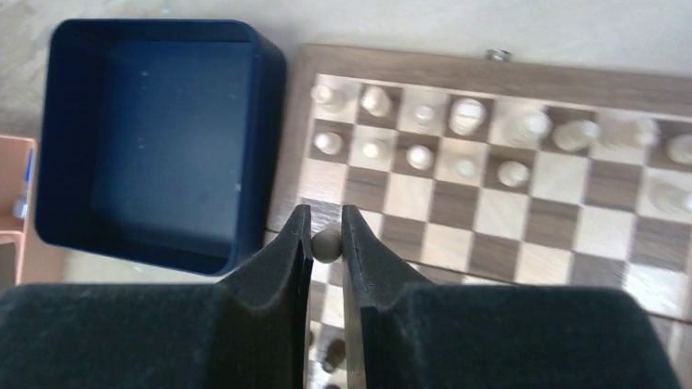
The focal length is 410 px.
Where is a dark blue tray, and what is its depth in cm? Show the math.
Location: (163, 89)
Edges: (42, 130), (275, 153)
Size in pixels = sqrt((275 - 42)^2 + (153 - 130)^2) = 234 px
Actual size: about 19.0 cm
Depth = focal length * actual size / size in pixels = 410 * 19.0 / 234 = 33.3 cm
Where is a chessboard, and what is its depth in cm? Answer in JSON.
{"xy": [508, 205], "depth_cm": 26.4}
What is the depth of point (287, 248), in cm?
9.9
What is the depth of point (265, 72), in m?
0.282
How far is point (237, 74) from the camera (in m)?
0.340
